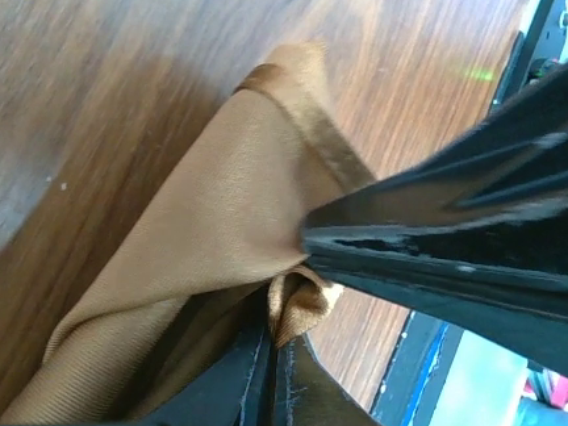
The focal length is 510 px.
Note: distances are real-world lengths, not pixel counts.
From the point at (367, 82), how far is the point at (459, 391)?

Approximately 33.0 centimeters.

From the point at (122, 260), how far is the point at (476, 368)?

Approximately 44.6 centimeters.

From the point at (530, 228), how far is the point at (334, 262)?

Approximately 4.4 centimeters.

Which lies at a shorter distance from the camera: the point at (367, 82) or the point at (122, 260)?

The point at (122, 260).

